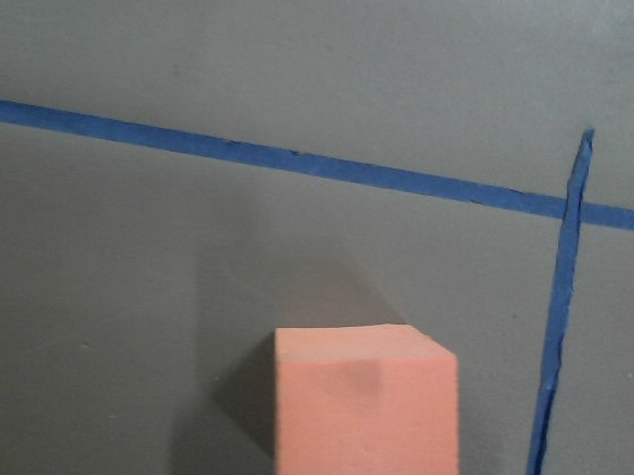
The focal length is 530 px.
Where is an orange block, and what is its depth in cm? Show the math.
Pixel: (369, 393)
Endpoints: (276, 399), (456, 399)
Apparent size = 456 − 276 = 180 px
True size ≈ 6.2 cm
Depth = focal length × true size / apparent size = 530 × 6.2 / 180 = 18.3 cm
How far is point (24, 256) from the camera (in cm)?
23.3
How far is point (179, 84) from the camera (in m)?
0.241
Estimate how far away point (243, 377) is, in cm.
23.6
